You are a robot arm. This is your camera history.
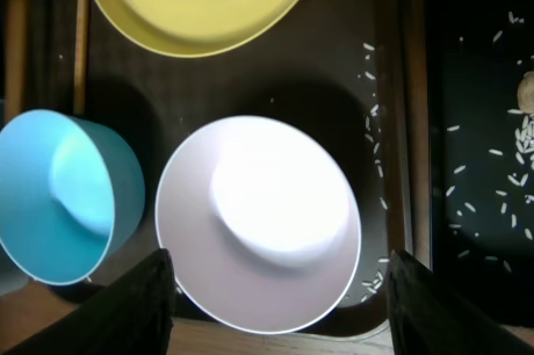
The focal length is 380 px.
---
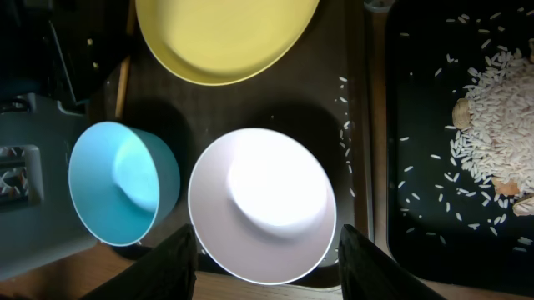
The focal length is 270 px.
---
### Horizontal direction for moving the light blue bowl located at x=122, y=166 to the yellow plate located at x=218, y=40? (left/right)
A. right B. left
A

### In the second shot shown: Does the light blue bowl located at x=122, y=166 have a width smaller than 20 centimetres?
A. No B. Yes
B

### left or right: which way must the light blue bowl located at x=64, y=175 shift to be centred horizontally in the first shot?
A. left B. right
B

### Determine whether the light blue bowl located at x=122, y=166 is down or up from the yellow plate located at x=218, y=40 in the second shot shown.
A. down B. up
A

